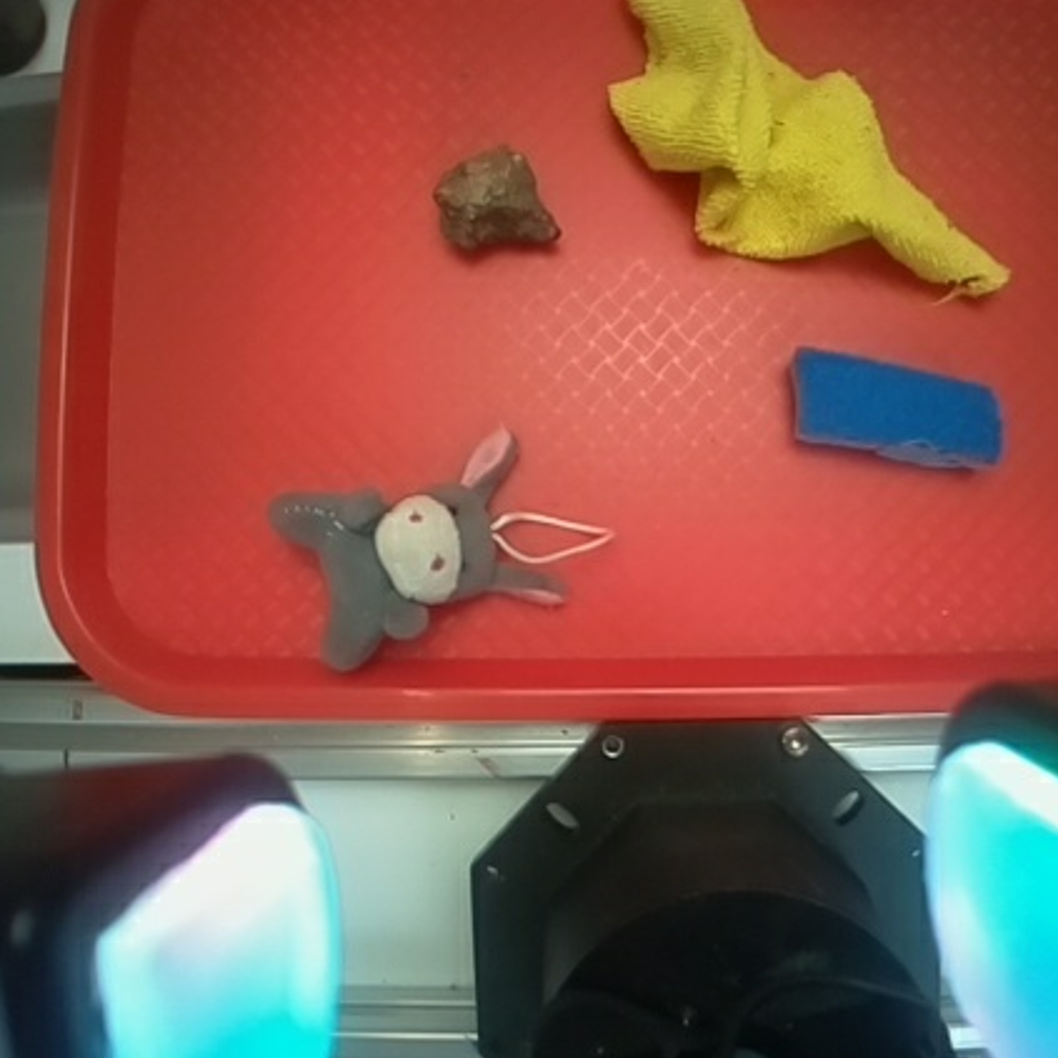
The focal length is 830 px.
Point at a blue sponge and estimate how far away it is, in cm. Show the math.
Position in the image: (916, 416)
Opposite edges: (797, 392), (1000, 434)
Size in the image = √((1000 - 797)² + (434 - 392)²) = 207 px
True size ≈ 7.0 cm
Depth = focal length × true size / size in the image = 830 × 7.0 / 207 = 28.1 cm
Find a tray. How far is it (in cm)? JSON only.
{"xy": [266, 321], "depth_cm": 29.1}
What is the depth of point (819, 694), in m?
0.273
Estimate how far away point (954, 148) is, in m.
0.298
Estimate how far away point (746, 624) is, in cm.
28.8
